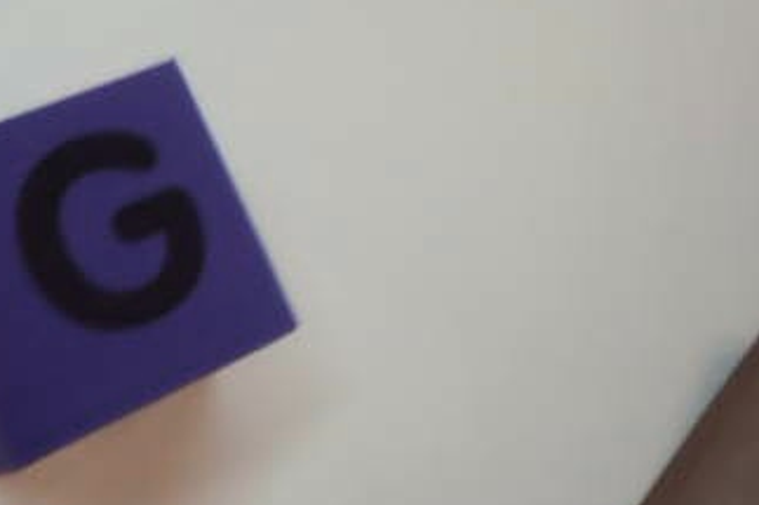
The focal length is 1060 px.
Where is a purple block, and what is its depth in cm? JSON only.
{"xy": [76, 250], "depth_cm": 16.6}
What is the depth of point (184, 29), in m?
0.238
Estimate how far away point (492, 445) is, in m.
0.236
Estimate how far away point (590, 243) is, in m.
0.259
